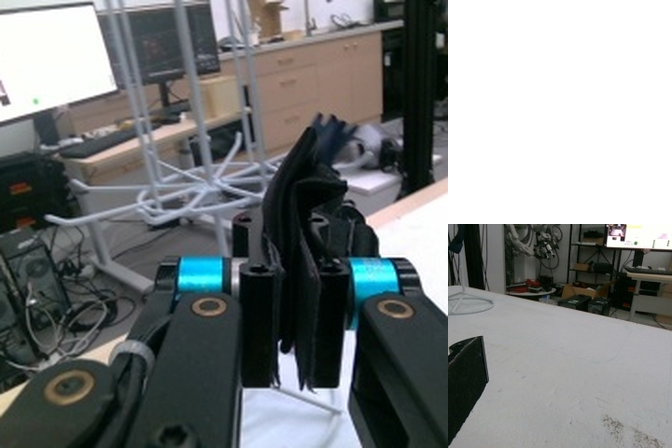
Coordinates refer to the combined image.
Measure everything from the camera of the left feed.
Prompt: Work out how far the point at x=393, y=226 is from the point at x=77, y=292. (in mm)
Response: roughly 1559 mm

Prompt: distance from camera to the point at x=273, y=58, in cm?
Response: roughly 286.6 cm

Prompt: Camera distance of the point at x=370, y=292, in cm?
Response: roughly 8.2 cm

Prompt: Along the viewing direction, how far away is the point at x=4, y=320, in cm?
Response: roughly 136.2 cm

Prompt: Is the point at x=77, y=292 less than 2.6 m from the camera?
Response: yes

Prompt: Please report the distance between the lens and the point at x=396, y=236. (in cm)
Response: roughly 57.0 cm

